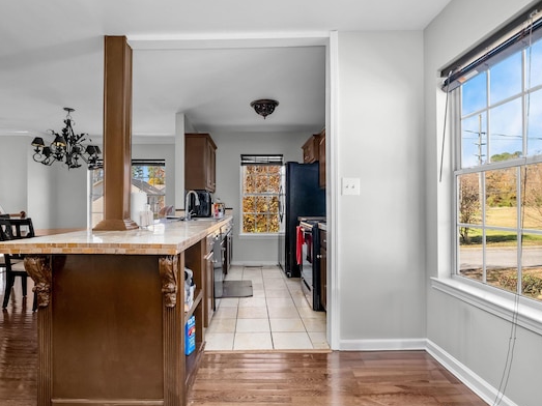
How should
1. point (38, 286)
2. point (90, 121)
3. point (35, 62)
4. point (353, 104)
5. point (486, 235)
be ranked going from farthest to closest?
point (90, 121), point (35, 62), point (353, 104), point (486, 235), point (38, 286)

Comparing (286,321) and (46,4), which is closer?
(46,4)

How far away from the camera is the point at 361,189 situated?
2659mm

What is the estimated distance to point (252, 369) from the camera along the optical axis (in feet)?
7.66

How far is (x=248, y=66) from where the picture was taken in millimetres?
3500

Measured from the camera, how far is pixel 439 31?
2.48 metres

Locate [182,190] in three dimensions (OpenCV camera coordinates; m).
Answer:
(-1.27, -0.19, 4.98)

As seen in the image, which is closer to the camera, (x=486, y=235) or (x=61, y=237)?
(x=61, y=237)

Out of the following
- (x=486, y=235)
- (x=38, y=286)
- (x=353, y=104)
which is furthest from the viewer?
(x=353, y=104)

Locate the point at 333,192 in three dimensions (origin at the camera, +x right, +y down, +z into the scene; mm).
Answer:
(463, -83, 2669)

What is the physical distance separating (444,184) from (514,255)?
2.26ft

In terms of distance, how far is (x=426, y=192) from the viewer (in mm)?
2656

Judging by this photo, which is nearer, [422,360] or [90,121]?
[422,360]

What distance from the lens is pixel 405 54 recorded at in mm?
2689

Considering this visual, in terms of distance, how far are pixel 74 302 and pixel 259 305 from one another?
236 centimetres

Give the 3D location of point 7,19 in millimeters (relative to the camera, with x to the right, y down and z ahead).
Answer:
(-1895, -1324, 2443)

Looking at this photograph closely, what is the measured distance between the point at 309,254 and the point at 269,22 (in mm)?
2391

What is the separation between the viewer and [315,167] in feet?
17.4

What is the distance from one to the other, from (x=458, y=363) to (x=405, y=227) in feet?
3.06

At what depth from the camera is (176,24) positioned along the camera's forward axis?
252 centimetres

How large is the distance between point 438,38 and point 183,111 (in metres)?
3.54

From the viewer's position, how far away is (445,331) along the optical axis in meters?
2.44

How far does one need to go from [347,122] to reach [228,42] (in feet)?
3.62
